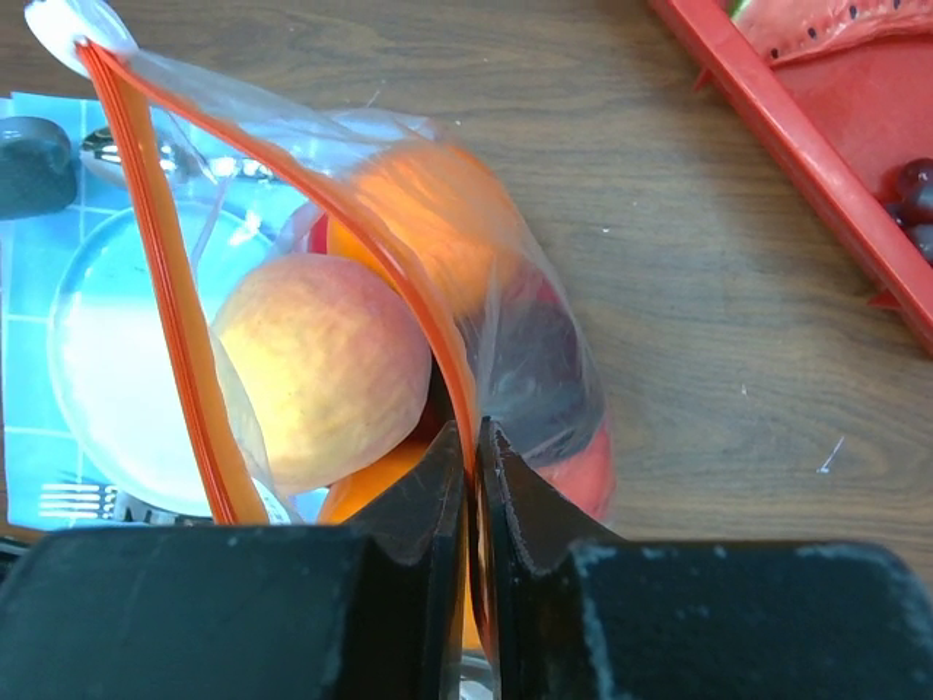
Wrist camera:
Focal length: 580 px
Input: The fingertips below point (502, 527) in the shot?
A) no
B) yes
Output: A
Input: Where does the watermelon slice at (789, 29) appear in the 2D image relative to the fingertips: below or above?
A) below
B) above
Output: B
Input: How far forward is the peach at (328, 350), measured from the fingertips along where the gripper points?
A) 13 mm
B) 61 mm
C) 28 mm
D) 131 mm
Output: C
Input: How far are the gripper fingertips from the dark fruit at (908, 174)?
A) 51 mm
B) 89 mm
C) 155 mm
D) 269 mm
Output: D
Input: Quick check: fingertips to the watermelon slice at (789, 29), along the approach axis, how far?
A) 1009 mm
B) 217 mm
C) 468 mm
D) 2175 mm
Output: B
